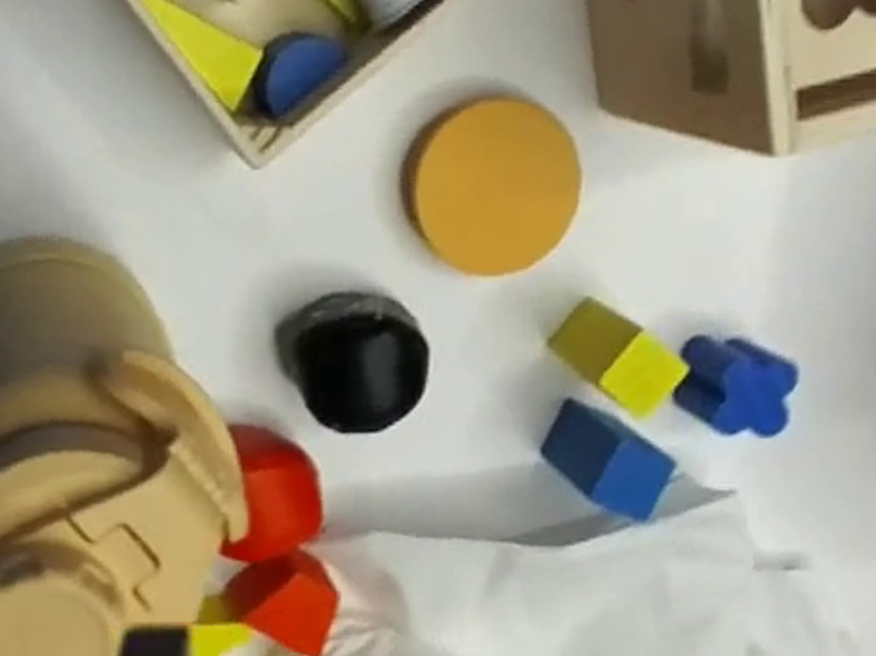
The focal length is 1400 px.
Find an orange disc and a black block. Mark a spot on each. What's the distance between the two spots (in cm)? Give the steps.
Orange disc: pixel (493, 185), depth ≈ 57.3 cm
Black block: pixel (359, 363), depth ≈ 55.8 cm
Offset in the image plane ≈ 9.3 cm
Depth offset = 57.3 − 55.8 = 1.5 cm
Total distance = √(offset in the image plane² + depth offset²) = √(9.3² + 1.5²) = 9.4 cm
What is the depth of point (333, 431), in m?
0.616
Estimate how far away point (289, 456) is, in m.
0.581
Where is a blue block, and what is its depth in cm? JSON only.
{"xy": [605, 458], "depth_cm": 58.4}
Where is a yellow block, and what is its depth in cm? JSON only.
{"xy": [621, 357], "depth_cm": 56.6}
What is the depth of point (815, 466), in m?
0.672
